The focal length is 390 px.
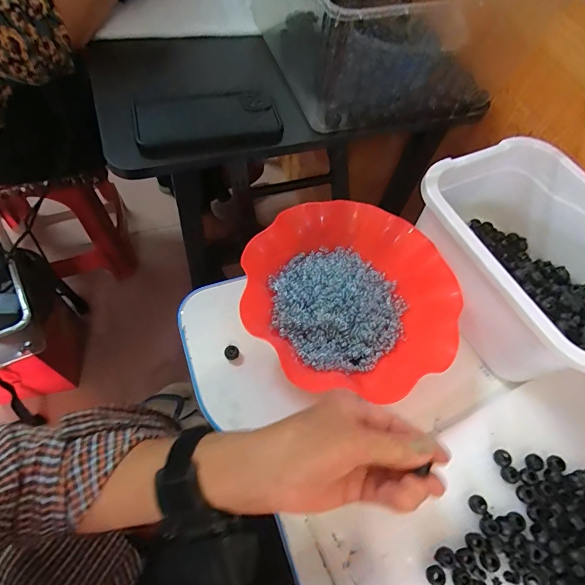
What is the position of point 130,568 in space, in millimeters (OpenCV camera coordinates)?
(-166, 281, 390)

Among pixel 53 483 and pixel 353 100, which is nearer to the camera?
pixel 53 483

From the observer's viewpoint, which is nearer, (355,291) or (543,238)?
(355,291)

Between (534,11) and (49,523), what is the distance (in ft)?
2.320

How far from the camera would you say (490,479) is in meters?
0.384

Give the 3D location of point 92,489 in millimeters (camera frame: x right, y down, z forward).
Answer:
(-147, 143, 277)

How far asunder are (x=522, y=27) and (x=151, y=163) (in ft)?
1.542

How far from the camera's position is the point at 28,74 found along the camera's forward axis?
444 millimetres

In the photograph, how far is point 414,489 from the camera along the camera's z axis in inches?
10.71

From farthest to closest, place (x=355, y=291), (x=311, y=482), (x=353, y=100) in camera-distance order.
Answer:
(x=353, y=100) > (x=355, y=291) > (x=311, y=482)

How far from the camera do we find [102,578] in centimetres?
37.6

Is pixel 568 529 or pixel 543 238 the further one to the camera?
pixel 543 238

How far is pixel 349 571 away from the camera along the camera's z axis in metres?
0.338

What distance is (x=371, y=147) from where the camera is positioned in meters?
0.602

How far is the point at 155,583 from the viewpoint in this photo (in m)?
0.434

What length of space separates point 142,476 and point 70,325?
961 mm

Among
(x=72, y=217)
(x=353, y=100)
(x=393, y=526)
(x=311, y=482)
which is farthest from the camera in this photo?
(x=72, y=217)

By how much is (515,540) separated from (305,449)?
23.8 centimetres

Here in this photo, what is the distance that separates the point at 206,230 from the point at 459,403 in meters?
0.428

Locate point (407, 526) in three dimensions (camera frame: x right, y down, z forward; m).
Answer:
(0.102, 0.209, 0.355)

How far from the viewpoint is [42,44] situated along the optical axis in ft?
1.443

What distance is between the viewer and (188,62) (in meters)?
0.503

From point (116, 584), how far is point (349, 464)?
0.968ft
